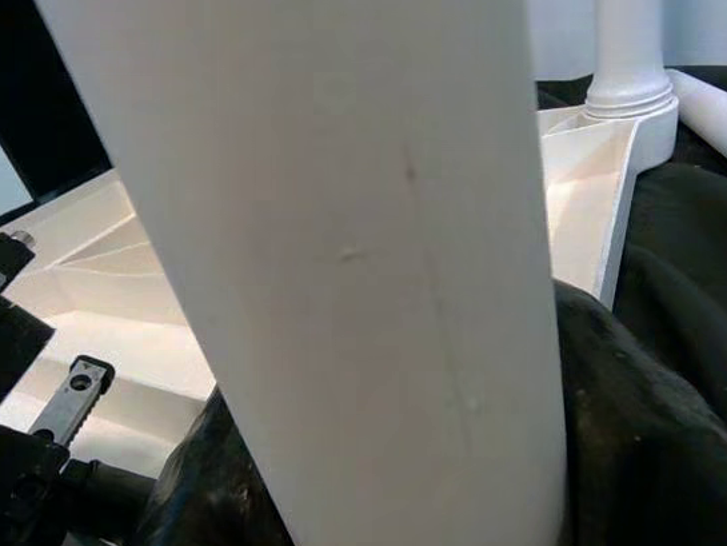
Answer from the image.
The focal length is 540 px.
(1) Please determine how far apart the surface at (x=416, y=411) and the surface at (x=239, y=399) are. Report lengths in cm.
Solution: 1.9
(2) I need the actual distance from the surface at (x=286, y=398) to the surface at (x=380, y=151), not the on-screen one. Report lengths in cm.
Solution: 2.6
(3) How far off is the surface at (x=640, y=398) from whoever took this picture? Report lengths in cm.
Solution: 5.8
